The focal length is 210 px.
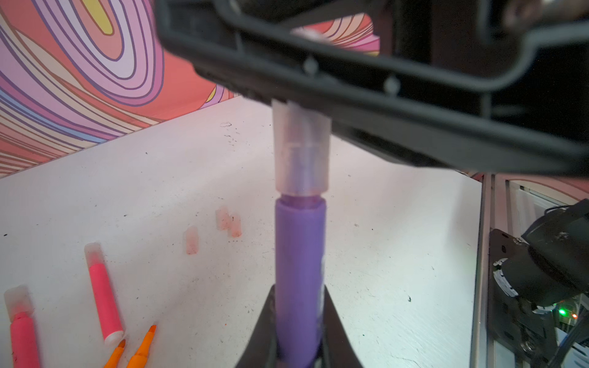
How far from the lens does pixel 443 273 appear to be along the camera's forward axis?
1.040ft

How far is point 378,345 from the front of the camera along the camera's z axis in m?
0.24

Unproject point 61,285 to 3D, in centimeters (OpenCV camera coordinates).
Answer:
(-28.7, 12.0, 25.1)

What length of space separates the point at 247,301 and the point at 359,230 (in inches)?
8.16

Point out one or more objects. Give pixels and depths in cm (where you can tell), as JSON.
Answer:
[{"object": "counter", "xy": [398, 242], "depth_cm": 34.9}, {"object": "translucent pen cap", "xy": [301, 153]}, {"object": "purple pen", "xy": [299, 254]}, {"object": "loose caps", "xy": [190, 240], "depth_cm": 31.0}]

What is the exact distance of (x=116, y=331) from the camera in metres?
0.22

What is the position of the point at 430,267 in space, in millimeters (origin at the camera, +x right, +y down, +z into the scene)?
(209, 128, 321)

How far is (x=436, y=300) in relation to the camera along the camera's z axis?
0.29 metres

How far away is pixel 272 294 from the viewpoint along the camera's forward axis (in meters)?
0.09

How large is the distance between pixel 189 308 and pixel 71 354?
0.11 meters

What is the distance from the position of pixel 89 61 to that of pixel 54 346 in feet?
1.50

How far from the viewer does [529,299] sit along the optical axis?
27.5cm

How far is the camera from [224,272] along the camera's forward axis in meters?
0.28

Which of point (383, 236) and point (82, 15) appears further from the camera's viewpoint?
point (82, 15)

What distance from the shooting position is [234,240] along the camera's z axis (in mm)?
318

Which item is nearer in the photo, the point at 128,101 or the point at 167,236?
the point at 167,236

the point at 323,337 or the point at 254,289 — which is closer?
the point at 323,337

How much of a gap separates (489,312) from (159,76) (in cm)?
76.6
